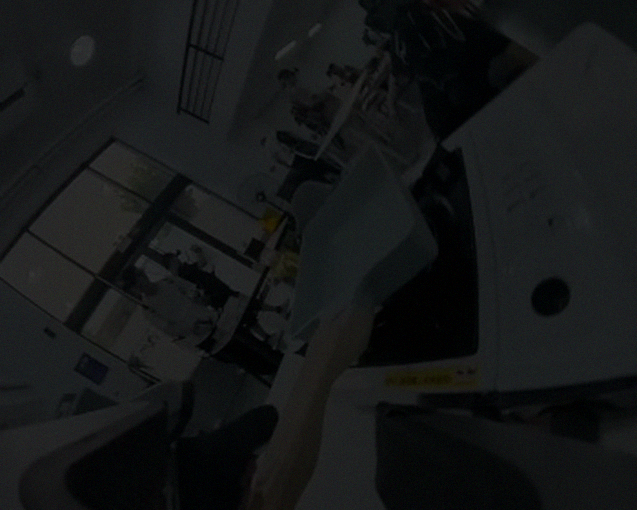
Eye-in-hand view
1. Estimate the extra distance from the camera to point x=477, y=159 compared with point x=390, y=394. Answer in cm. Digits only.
4.7
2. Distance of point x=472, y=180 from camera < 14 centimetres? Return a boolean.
False
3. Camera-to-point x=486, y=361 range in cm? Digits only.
21.6
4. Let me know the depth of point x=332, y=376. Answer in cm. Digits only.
21.4
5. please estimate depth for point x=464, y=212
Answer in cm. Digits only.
33.1
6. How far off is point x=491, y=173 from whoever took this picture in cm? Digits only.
30.9
